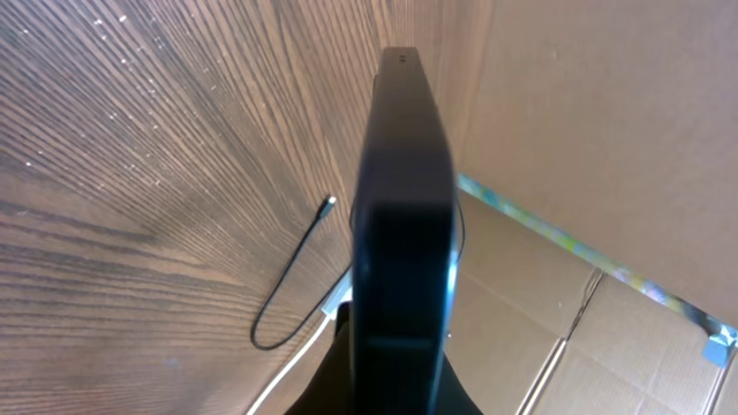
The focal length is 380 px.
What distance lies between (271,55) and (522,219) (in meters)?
0.917

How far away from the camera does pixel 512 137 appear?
0.792 metres

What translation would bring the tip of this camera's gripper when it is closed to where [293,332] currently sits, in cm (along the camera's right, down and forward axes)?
(-12.2, 16.5, 50.3)

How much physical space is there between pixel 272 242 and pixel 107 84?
9.31 inches

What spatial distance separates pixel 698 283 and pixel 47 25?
1080mm

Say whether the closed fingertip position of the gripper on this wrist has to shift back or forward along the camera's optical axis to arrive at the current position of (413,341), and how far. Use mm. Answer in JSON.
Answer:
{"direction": "back", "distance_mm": 42}

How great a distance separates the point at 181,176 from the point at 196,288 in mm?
123

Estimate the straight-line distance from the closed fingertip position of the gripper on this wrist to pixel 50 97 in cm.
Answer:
17.9

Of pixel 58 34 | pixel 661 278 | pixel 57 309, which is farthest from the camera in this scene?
pixel 661 278

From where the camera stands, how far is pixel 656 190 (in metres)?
0.670

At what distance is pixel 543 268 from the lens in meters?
0.978

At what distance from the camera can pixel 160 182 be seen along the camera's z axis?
0.781 ft

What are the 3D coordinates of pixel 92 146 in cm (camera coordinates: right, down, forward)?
(-14.3, -3.2, 19.2)

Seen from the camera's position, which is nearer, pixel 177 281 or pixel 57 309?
pixel 57 309

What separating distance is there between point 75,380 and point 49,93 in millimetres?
215

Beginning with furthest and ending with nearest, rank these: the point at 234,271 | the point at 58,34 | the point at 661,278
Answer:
the point at 661,278
the point at 234,271
the point at 58,34

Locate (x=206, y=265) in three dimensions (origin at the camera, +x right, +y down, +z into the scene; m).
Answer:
(-0.141, 0.050, 0.324)

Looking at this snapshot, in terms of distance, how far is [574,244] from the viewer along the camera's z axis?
0.970m

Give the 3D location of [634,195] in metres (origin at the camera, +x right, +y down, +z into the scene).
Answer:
(0.507, -0.024, 0.711)

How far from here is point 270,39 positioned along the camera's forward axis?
251 millimetres

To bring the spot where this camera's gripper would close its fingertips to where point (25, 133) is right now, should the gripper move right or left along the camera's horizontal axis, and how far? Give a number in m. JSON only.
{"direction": "left", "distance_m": 0.152}

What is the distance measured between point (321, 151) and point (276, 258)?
0.133 meters

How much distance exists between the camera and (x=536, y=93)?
0.663m

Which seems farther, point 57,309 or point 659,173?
point 659,173

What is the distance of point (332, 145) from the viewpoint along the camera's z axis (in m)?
0.393

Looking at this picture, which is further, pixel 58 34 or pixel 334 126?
pixel 334 126

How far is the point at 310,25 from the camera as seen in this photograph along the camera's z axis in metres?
0.275
